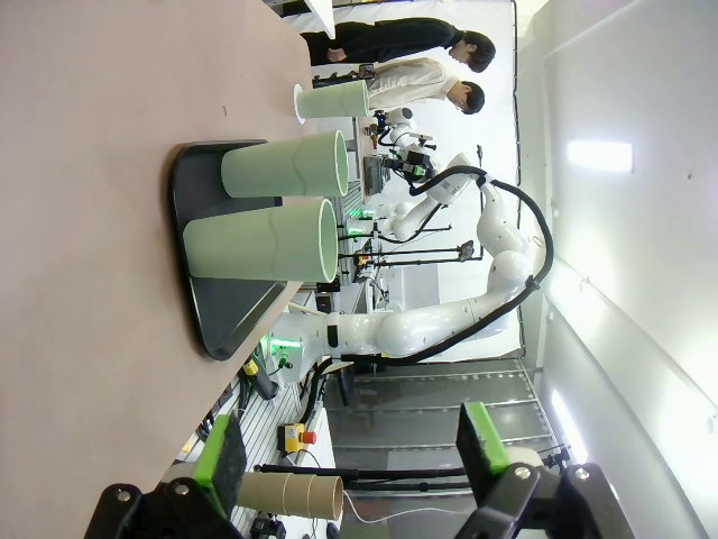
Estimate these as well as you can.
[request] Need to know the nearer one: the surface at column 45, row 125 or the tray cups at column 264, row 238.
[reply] The surface at column 45, row 125
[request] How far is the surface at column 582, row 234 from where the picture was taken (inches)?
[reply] ~124.5 inches
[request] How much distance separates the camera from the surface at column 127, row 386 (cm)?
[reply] ~30.9 centimeters
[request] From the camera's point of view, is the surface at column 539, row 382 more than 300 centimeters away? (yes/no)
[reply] Yes
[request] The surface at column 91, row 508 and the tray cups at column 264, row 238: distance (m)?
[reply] ~0.293 meters
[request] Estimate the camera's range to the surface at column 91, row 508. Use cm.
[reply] ~23.4 centimeters
